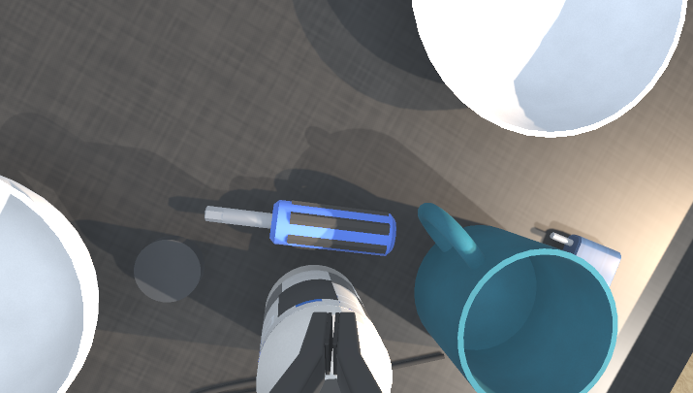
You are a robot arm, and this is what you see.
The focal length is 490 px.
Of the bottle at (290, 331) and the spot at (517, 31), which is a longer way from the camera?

The spot at (517, 31).

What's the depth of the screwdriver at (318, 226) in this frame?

Approximately 27.7 centimeters.

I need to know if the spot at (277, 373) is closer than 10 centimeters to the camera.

No.

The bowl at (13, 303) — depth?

Approximately 28.2 centimeters.

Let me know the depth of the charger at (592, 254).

Approximately 31.4 centimeters.

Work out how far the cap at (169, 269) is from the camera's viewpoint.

Approximately 28.2 centimeters.

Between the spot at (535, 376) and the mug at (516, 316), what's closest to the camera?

The spot at (535, 376).

